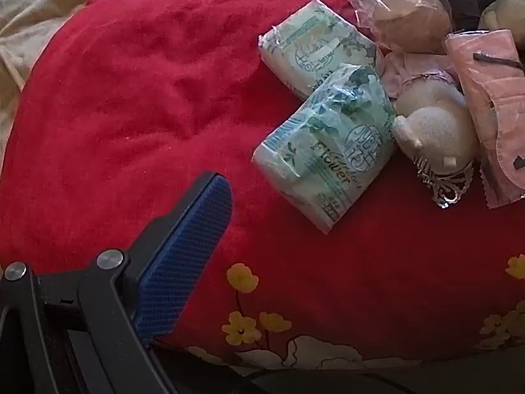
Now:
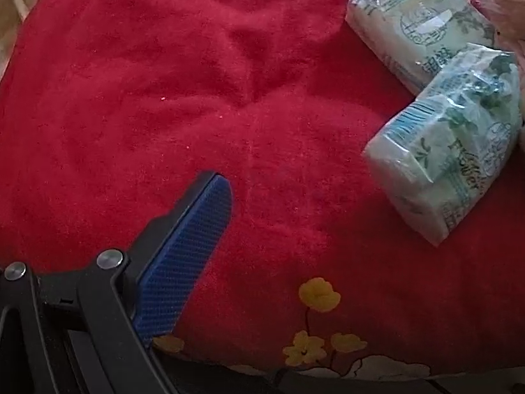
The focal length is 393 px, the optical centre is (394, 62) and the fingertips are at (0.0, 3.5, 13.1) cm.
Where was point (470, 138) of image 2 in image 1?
[332, 140]
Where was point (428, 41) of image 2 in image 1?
[318, 67]
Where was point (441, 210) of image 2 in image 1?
[316, 201]
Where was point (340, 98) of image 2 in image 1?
[258, 123]
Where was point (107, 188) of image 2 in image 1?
[90, 209]
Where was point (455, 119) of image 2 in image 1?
[315, 126]
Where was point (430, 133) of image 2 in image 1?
[295, 138]
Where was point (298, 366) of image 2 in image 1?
[240, 346]
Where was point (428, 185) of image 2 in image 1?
[297, 180]
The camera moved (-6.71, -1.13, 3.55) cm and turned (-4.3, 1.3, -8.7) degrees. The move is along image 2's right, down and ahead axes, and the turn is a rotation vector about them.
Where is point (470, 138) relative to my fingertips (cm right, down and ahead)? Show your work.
In image 1: (332, 140)
Lens distortion: small
Corrected for the turn = (332, 140) rotated by (4.3, -1.3, 8.7) degrees = (315, 99)
Parallax in x = 315 - 470 = -155 px
Pixels from centre = 315 - 394 = -79 px
Depth = (focal length * move right - pixels from centre * move ahead) / parallax = (393 * (-6.71) - (-79) * 3.55) / (-155) = (-2637.03 - (-280.45)) / (-155) = -2356.58 / (-155) = 15.2 cm
Right of the camera = (x - centre x) * depth / focal length = (470 - 394) * 15.2 / 393 = 2.9 cm
Down from the camera = (y - centre y) * depth / focal length = (138 - 62) * 15.2 / 393 = 2.9 cm
Offset = (right, down, depth) - fingertips = (2.9, 2.9, 15.2) - (0.0, 3.5, 13.1) = (2.9, -0.6, 2.1) cm
Between the fingers? no
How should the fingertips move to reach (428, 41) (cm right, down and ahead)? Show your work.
In image 1: (318, 67)
Lens distortion: small
Corrected for the turn = (318, 67) rotated by (4.3, -1.3, 8.7) degrees = (311, 25)
Parallax in x = 311 - 428 = -117 px
Pixels from centre = 311 - 394 = -83 px
Depth = (focal length * move right - pixels from centre * move ahead) / parallax = (393 * (-6.71) - (-83) * 3.55) / (-117) = (-2637.03 - (-294.65)) / (-117) = -2342.38 / (-117) = 20.0 cm
Right of the camera = (x - centre x) * depth / focal length = (428 - 394) * 20.0 / 393 = 1.7 cm
Down from the camera = (y - centre y) * depth / focal length = (41 - 62) * 20.0 / 393 = -1.1 cm
Offset = (right, down, depth) - fingertips = (1.7, -1.1, 20.0) - (0.0, 3.5, 13.1) = (1.7, -4.6, 6.9) cm
Between the fingers? no
